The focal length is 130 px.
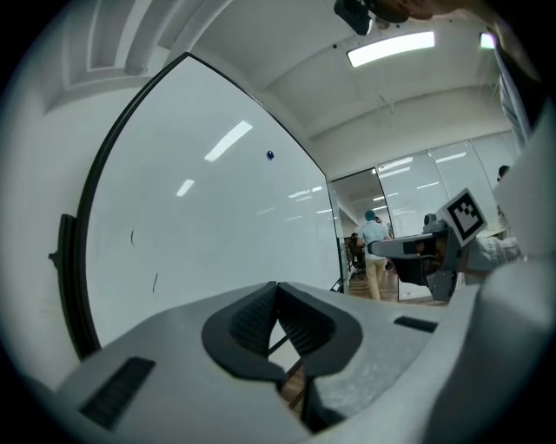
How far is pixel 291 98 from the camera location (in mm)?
1766

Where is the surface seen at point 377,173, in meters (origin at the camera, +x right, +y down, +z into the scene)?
(1.849, -0.850, 1.999)

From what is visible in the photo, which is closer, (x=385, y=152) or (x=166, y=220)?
(x=166, y=220)

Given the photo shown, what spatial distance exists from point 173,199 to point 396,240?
36.6cm

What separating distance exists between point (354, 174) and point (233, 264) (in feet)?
9.176

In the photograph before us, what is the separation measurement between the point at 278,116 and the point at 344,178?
169.5 cm

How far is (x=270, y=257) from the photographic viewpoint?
350 millimetres

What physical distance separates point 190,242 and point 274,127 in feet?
1.884

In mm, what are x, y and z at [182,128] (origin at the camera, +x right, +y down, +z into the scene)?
(-197, -191, 206)

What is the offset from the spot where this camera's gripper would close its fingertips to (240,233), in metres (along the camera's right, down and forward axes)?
(-0.091, -0.022, 0.177)

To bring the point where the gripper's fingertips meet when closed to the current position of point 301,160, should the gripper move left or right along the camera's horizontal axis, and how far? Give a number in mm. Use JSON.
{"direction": "right", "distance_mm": 133}

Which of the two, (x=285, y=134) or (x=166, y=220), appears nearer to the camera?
(x=166, y=220)

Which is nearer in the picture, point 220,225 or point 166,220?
point 166,220

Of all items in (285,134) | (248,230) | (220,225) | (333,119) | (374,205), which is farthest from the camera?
(374,205)

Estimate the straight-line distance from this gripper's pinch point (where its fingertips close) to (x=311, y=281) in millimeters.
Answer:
476

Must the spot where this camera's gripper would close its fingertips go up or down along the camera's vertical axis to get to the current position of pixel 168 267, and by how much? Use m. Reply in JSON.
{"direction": "down", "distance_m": 0.021}

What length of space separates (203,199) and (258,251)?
0.175m

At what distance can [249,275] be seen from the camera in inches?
11.15

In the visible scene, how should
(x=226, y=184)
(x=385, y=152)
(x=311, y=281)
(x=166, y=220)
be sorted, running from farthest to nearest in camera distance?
(x=385, y=152) → (x=311, y=281) → (x=226, y=184) → (x=166, y=220)

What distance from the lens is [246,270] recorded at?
27.9 cm

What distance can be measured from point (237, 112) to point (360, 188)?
318.7 cm

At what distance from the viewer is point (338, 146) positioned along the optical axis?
8.091 ft

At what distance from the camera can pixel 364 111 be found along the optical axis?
1.873 m

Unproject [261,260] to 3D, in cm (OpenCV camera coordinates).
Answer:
(-3.8, 10.4, 32.3)

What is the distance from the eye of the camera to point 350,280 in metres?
3.082

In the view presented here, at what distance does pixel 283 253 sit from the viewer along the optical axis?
1.312 ft

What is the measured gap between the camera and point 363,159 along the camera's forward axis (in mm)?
2154
